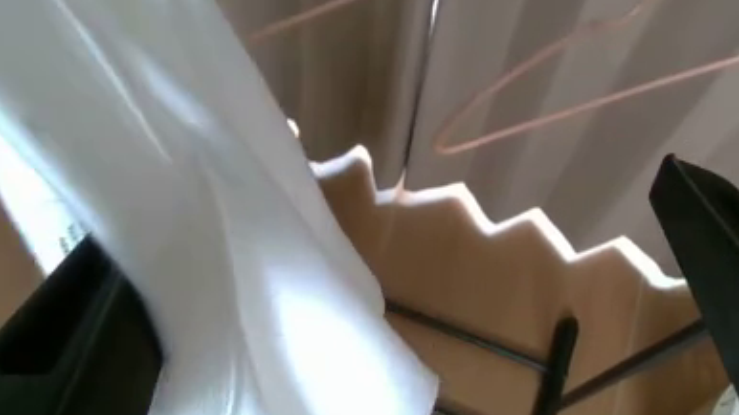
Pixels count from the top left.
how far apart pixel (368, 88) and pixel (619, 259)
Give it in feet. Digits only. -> 2.2
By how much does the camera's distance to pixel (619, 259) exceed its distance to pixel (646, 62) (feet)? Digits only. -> 1.5
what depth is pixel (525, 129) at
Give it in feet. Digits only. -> 3.6
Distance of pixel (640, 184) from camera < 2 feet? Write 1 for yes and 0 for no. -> 0
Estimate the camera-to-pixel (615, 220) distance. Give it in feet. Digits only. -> 4.0
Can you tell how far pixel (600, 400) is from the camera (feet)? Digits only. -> 4.1
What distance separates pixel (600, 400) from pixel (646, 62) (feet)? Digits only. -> 2.3
